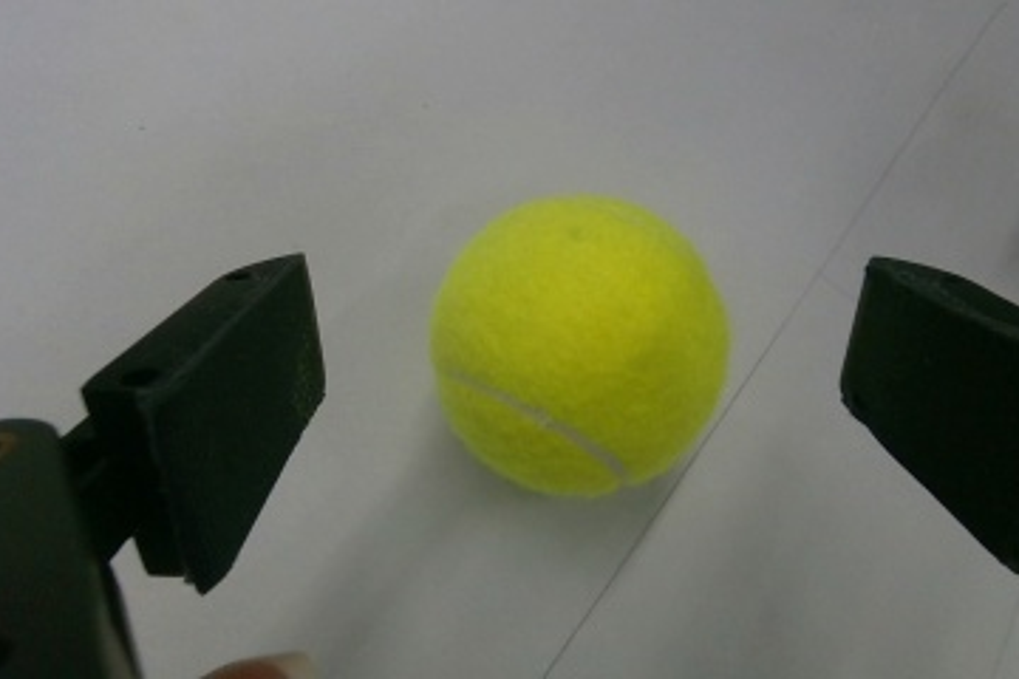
What's the actual width across the tennis ball, in cm? Tell me briefly. 6.1 cm or so.
